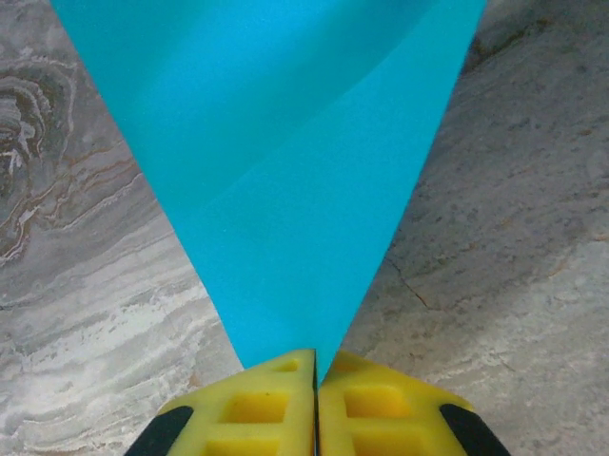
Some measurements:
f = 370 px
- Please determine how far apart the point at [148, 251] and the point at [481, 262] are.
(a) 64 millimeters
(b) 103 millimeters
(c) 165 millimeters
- b
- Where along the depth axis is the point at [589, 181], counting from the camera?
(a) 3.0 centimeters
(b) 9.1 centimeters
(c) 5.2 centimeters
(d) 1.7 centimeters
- b
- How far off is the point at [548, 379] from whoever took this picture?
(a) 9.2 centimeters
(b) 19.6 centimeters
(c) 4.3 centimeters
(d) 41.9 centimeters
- a
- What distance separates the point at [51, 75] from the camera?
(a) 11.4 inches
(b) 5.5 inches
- b
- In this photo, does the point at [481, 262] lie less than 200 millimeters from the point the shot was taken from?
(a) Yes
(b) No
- a
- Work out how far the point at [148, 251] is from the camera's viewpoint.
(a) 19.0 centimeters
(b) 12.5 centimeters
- b
